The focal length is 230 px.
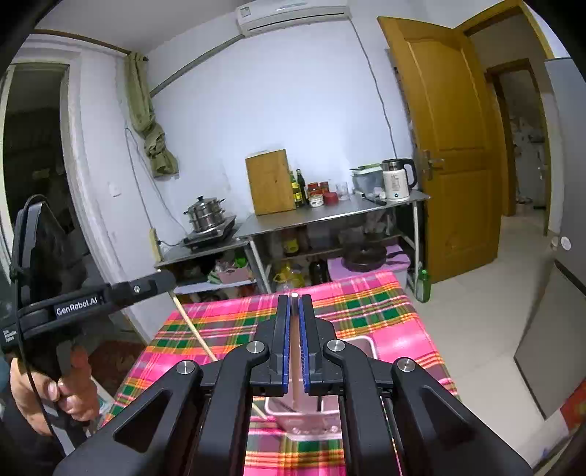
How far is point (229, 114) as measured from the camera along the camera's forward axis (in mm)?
1457

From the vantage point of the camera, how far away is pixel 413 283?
4.570 feet

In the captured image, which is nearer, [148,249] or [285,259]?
[148,249]

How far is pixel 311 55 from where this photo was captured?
1.234 metres

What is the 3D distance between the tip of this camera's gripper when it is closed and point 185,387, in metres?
0.083

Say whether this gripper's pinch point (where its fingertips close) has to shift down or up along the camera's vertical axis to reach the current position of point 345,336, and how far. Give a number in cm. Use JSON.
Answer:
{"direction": "down", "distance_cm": 16.3}

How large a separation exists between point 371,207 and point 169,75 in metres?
1.930

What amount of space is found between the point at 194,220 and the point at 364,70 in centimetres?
167.4

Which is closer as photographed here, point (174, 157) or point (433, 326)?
point (433, 326)

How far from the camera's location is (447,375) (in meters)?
0.279

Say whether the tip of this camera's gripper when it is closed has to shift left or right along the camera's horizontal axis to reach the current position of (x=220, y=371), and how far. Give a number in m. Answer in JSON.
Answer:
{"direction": "left", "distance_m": 0.025}

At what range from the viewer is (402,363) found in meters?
0.063

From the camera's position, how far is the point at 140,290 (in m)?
0.151

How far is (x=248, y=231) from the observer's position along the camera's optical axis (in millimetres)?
1361

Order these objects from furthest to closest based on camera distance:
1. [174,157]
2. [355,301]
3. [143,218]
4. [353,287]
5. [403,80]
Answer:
[174,157] → [143,218] → [403,80] → [353,287] → [355,301]

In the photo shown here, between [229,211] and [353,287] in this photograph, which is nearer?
[353,287]

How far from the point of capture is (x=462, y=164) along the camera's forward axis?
3.694 ft

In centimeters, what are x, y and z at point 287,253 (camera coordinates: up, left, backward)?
(-5.7, 3.1, -167.9)

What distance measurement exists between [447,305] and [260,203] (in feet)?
5.077

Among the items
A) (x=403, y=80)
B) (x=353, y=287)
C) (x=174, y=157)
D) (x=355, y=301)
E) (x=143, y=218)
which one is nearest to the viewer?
(x=355, y=301)

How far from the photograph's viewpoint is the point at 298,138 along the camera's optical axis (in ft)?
4.946

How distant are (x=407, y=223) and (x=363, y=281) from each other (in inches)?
41.29

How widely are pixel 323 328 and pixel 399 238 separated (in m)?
1.675

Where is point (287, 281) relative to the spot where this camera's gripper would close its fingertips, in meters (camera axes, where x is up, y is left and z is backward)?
(-0.217, 0.031, -1.489)

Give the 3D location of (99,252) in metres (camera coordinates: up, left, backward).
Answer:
(-0.038, 1.184, -1.010)

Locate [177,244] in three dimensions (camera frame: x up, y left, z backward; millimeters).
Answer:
(15, 928, -1660)

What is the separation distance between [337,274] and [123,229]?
142.6 cm
